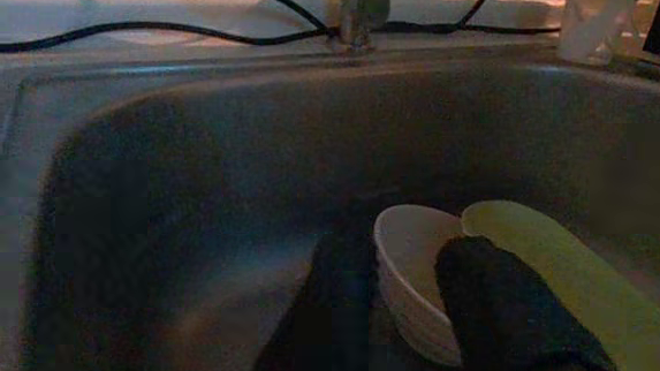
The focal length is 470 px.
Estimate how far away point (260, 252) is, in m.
0.374
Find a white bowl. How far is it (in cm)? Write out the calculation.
Location: (410, 233)
Edge pixels: (416, 351), (419, 206)
Span in the image = √((419 − 416)² + (351 − 206)²) = 145 px
True span ≈ 11.2 cm
Depth = focal length × true span / span in the image = 470 × 11.2 / 145 = 36.3 cm
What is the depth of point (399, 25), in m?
0.430
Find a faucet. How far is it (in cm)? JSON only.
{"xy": [364, 8], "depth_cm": 36.3}
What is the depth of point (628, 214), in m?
0.438
